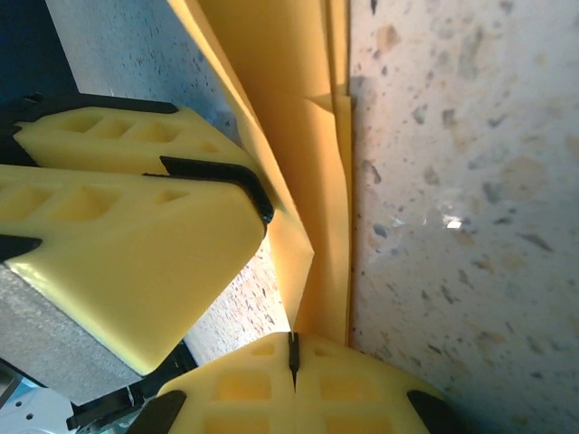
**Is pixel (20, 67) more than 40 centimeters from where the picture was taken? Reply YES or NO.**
YES

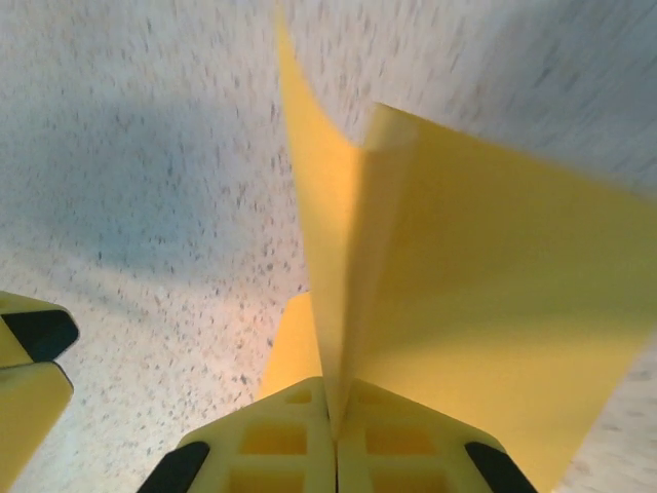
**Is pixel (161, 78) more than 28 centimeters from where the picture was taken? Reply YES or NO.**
NO

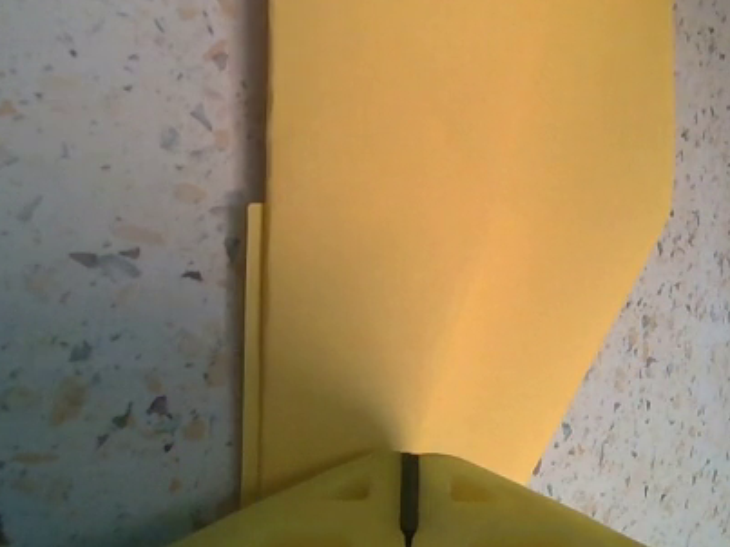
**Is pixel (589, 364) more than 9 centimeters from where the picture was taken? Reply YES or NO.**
YES

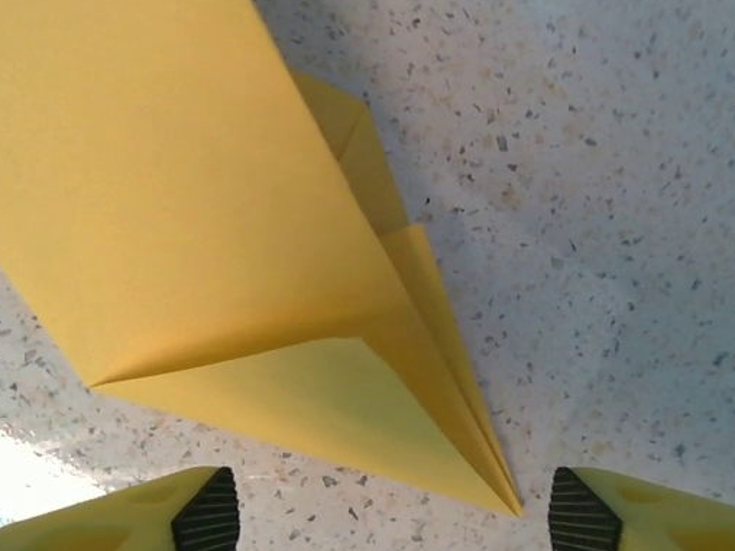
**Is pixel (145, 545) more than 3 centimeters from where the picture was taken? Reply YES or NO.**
YES

